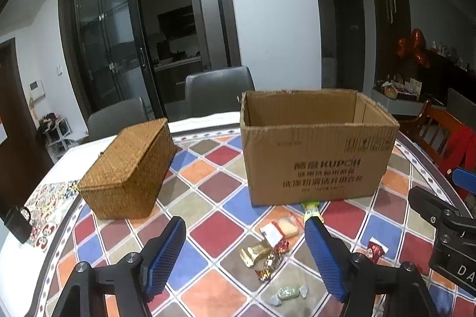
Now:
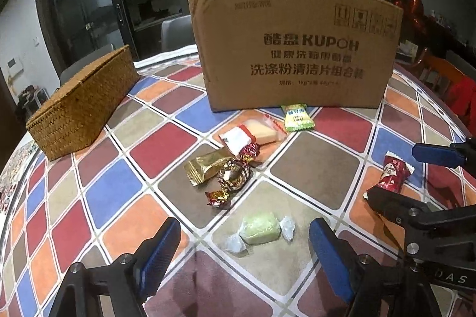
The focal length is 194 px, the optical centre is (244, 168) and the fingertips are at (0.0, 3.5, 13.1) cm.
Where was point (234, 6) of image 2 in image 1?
[276, 144]
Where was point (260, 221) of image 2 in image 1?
[288, 288]
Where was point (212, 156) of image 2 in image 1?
[258, 247]
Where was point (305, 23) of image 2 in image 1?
[324, 153]
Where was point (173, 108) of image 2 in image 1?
[218, 196]
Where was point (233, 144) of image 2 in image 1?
[271, 238]
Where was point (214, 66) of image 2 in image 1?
[257, 181]
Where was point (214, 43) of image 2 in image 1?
[259, 167]
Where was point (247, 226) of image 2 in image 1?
[281, 290]
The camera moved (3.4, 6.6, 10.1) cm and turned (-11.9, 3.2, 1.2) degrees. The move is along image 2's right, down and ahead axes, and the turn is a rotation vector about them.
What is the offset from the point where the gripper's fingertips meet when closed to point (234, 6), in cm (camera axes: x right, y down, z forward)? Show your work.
In image 1: (276, 144)
Lens distortion: too large to triangulate
Depth by eye ≈ 12.8 cm
Right of the camera ≈ -0.9 cm
Down from the camera ≈ -14.5 cm
From the fingertips = (right, down, depth) − fingertips = (-0.9, -14.5, 12.8) − (0.0, 3.5, 13.1) = (-0.9, -18.0, -0.3) cm
Would closing now pinch that exact spot? no
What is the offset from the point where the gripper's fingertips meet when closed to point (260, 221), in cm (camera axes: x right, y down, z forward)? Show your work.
In image 1: (288, 288)
Lens distortion: too large to triangulate
Depth by eye ≈ 12.6 cm
Right of the camera = (x − centre x) × depth / focal length = (260 − 244) × 12.6 / 194 = 1.0 cm
Down from the camera = (y − centre y) × depth / focal length = (221 − 168) × 12.6 / 194 = 3.4 cm
From the fingertips = (right, down, depth) − fingertips = (1.0, 3.4, 12.6) − (0.0, 3.5, 13.1) = (1.0, -0.1, -0.5) cm
Would closing now pinch that exact spot? yes
